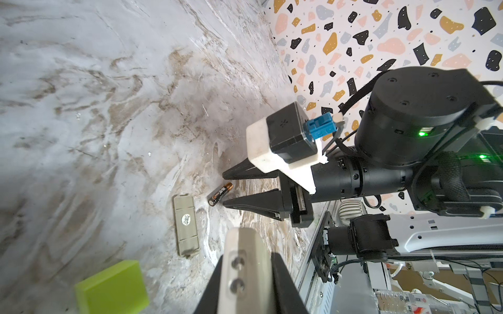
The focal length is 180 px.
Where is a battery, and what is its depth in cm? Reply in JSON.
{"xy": [217, 196], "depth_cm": 22.3}
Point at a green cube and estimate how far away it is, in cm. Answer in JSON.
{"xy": [112, 292], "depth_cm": 11.0}
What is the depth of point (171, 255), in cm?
17.0
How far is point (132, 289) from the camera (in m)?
0.118
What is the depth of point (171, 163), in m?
0.197
